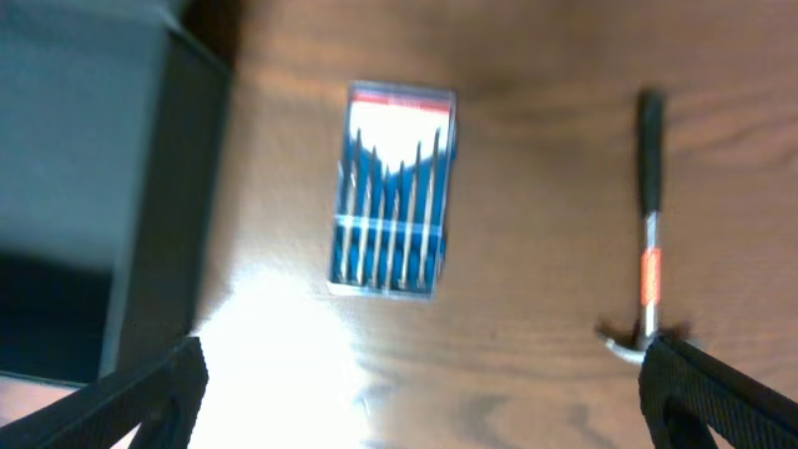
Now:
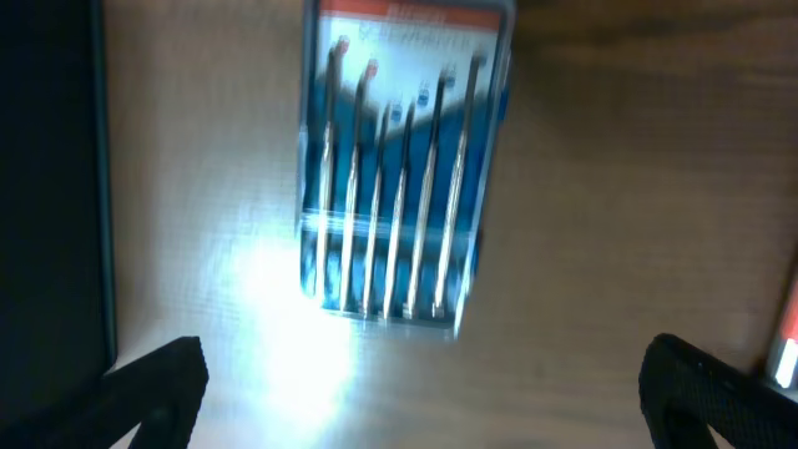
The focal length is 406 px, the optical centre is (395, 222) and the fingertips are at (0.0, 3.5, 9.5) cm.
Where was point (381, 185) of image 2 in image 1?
[385, 201]
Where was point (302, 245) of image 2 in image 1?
[335, 238]
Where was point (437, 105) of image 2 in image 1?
[417, 155]
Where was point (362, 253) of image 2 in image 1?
[373, 245]
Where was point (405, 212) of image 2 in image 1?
[399, 218]
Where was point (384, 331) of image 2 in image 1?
[386, 300]
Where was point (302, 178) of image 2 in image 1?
[339, 197]
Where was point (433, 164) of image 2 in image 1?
[415, 189]
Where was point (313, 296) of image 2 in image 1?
[340, 274]
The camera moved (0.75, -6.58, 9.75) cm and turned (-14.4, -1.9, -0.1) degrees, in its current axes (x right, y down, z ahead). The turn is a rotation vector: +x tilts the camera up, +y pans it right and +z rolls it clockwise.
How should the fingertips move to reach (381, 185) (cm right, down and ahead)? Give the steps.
Same point in image 1: (385, 201)
Lens distortion: small
Corrected for the turn = (385, 201) rotated by (14.4, 1.9, 0.1) degrees = (399, 95)
Parallax in y = 95 − 185 = -90 px
Pixels from centre = 95 − 222 = -127 px
Depth = (focal length × move down − pixels from centre × move ahead) / parallax = (406 × (-6.58) − (-127) × 9.75) / (-90) = (-2671.48 − (-1238.25)) / (-90) = -1433.23 / (-90) = 15.9 cm
Right of the camera = (x − centre x) × depth / focal length = (381 − 395) × 15.9 / 406 = -0.5 cm
Down from the camera = (y − centre y) × depth / focal length = (185 − 222) × 15.9 / 406 = -1.4 cm
From the fingertips = (right, down, depth) − fingertips = (-0.5, -1.4, 15.9) − (0.0, 3.5, 9.5) = (-0.5, -4.9, 6.4) cm
Would closing now pinch that exact spot? no
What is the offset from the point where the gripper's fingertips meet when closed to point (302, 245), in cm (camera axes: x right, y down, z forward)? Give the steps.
Same point in image 1: (335, 238)
Lens distortion: small
Corrected for the turn = (335, 238) rotated by (14.4, 1.9, 0.1) degrees = (348, 135)
Parallax in y = 135 − 245 = -110 px
Pixels from centre = 135 − 222 = -87 px
Depth = (focal length × move down − pixels from centre × move ahead) / parallax = (406 × (-6.58) − (-87) × 9.75) / (-110) = (-2671.48 − (-848.25)) / (-110) = -1823.23 / (-110) = 16.6 cm
Right of the camera = (x − centre x) × depth / focal length = (302 − 395) × 16.6 / 406 = -3.8 cm
Down from the camera = (y − centre y) × depth / focal length = (245 − 222) × 16.6 / 406 = 0.9 cm
From the fingertips = (right, down, depth) − fingertips = (-3.8, 0.9, 16.6) − (0.0, 3.5, 9.5) = (-3.8, -2.6, 7.1) cm
Would closing now pinch that exact spot? no
